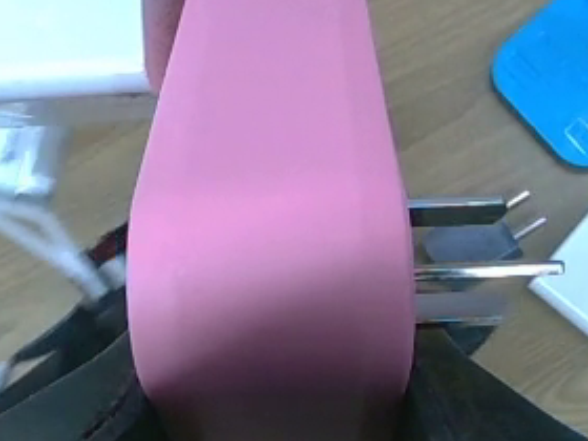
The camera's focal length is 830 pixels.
The pink plug at (271, 217) sits 9.6 centimeters from the camera.
The surface at (223, 423) has a depth from the camera of 10.4 centimeters.
The real-world distance between the surface at (194, 416) and the pink plug at (271, 217) is approximately 2.7 centimeters.
